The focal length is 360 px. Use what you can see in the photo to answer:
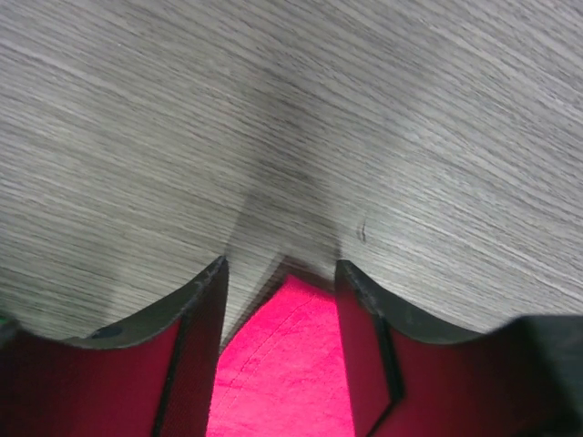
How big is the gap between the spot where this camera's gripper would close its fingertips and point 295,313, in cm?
2.9

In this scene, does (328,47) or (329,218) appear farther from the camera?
(329,218)

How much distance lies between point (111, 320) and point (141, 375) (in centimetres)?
12.1

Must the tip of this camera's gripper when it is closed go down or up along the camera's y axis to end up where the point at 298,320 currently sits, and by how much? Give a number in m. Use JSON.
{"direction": "down", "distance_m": 0.028}

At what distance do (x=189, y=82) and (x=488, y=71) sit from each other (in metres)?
0.106

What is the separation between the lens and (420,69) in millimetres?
126

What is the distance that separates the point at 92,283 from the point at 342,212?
0.363 ft

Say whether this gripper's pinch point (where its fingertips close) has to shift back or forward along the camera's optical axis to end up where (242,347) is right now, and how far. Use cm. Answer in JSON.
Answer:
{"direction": "forward", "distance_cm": 2.2}

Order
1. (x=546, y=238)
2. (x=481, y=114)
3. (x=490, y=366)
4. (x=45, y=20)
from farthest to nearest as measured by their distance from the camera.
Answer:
1. (x=546, y=238)
2. (x=481, y=114)
3. (x=45, y=20)
4. (x=490, y=366)

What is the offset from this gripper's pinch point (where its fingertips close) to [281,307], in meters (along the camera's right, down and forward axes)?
(-0.002, 0.021, 0.013)

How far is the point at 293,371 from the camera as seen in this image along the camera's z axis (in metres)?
0.182

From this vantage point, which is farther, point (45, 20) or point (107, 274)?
point (107, 274)

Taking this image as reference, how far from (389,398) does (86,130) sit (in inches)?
5.00

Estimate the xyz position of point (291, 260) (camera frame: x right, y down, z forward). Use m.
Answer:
(0.000, 0.017, 0.155)

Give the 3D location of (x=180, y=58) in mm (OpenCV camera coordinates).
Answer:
(-37, -54, 119)

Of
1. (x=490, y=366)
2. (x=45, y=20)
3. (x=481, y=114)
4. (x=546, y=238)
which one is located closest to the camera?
(x=490, y=366)

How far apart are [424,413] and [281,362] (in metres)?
0.127

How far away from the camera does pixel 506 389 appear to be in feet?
0.132

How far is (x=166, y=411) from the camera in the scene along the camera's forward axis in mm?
69

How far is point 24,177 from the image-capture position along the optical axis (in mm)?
131

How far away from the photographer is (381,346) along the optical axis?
3.03 inches

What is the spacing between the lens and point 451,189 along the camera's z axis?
14.6 centimetres

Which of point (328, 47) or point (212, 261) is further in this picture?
point (212, 261)

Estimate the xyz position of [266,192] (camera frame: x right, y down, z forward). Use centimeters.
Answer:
(-1.0, -1.1, 14.1)

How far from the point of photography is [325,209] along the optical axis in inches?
5.73

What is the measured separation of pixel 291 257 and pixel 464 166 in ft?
0.260

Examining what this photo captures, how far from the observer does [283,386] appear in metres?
0.187
